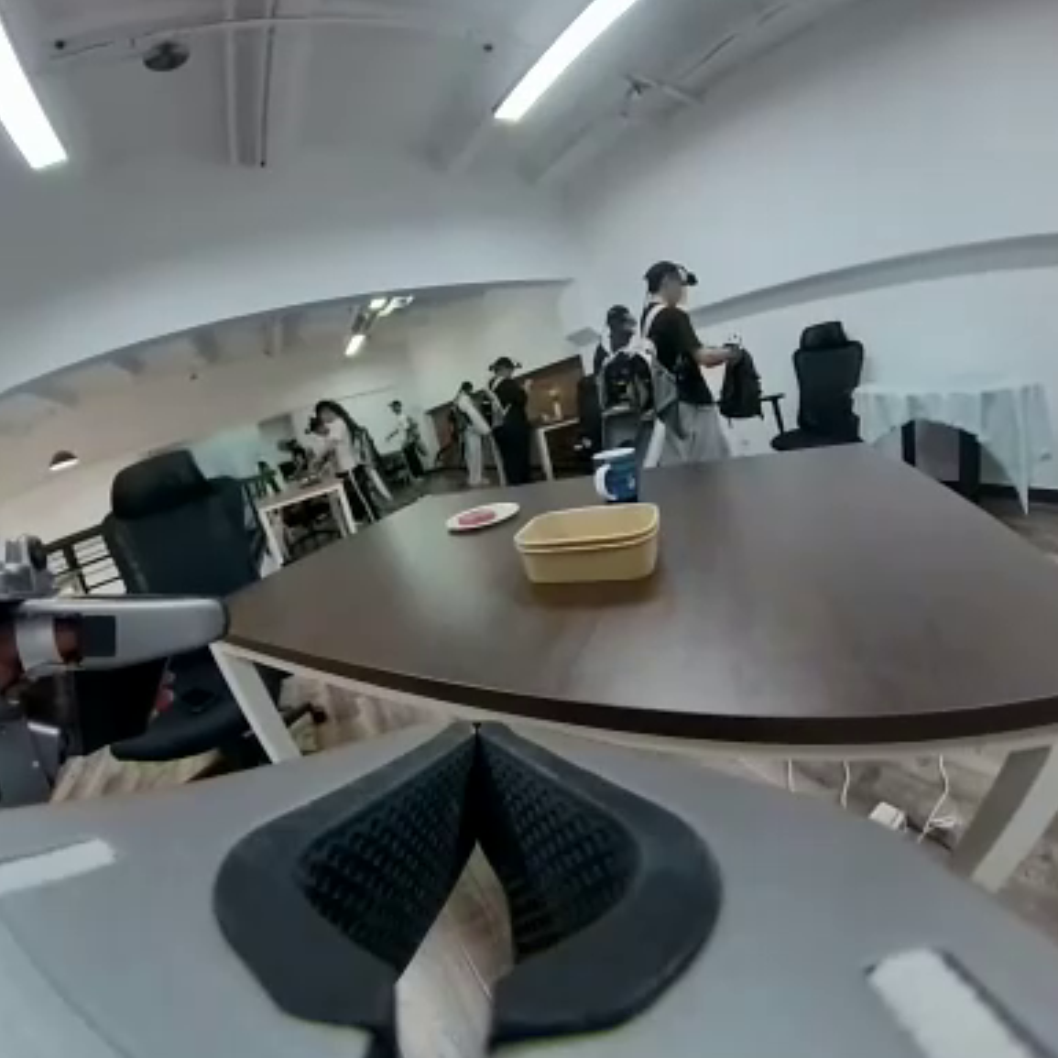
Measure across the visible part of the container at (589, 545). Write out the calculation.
True span: about 16.4 cm
Edges: (518, 549), (658, 541)
Span in the image = sqrt((658 - 518)^2 + (549 - 541)^2) = 140 px
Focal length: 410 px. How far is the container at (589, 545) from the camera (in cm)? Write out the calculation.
Distance = focal length * true span / span in the image = 410 * 16.4 / 140 = 48.0 cm
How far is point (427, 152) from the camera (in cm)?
300.6
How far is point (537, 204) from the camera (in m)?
3.576
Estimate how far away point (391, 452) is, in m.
5.298
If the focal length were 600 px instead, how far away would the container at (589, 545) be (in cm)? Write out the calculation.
Distance = focal length * true span / span in the image = 600 * 16.4 / 140 = 70.3 cm
